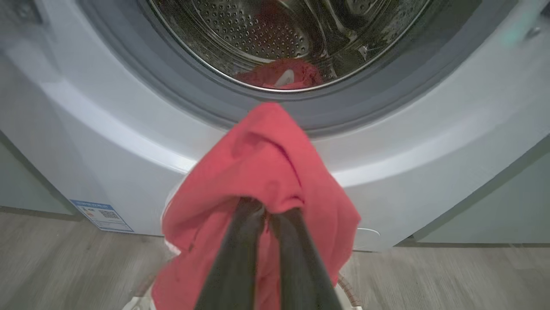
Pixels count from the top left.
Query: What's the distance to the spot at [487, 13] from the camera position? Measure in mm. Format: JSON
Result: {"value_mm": 145}
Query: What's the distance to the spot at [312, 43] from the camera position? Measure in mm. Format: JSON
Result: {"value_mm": 503}
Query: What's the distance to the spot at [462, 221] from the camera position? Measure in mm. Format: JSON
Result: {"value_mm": 359}
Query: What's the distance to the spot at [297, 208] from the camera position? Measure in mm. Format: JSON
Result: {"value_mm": 87}
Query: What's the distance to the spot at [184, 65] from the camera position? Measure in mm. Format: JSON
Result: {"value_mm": 215}
